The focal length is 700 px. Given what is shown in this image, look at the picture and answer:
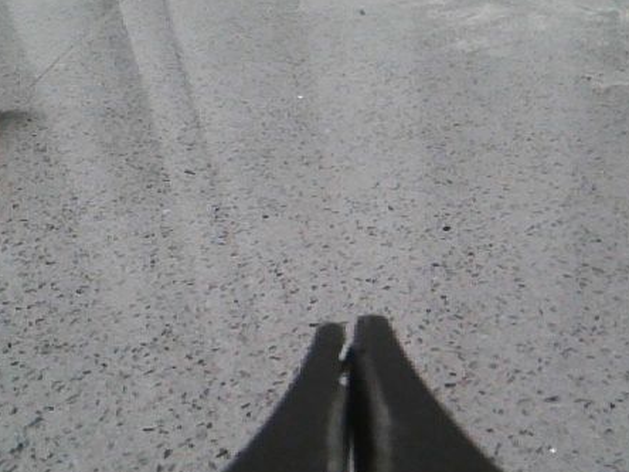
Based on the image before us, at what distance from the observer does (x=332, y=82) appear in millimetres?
410

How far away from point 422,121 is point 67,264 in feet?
0.61

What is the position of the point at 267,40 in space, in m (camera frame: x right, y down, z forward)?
(-0.033, -0.137, 0.484)

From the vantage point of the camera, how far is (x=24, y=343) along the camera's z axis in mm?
237

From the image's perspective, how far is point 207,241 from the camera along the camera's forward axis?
0.914ft

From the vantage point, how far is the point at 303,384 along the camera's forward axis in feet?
0.30

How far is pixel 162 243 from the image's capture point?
0.919 ft

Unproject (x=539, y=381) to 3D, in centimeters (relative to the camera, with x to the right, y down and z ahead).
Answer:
(6.5, 4.2, 20.4)

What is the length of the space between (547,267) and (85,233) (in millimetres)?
182

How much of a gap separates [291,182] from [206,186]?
38 millimetres

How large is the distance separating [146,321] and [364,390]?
16.3cm

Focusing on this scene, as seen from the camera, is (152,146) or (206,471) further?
(152,146)

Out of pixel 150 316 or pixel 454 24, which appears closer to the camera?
pixel 150 316

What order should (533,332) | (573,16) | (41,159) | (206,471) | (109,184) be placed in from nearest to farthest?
(206,471) < (533,332) < (109,184) < (41,159) < (573,16)

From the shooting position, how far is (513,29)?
1.537 feet

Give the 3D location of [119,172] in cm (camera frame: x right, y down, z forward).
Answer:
(-9.2, -3.0, 33.4)

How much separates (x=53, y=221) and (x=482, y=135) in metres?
0.20

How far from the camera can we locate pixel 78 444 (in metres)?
0.20

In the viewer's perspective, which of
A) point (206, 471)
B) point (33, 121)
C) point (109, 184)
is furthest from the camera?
point (33, 121)

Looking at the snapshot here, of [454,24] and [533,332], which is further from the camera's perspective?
[454,24]

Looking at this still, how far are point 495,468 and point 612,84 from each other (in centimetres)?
35.4

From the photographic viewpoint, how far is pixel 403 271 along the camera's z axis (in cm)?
25.2

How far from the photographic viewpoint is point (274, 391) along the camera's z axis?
210 mm
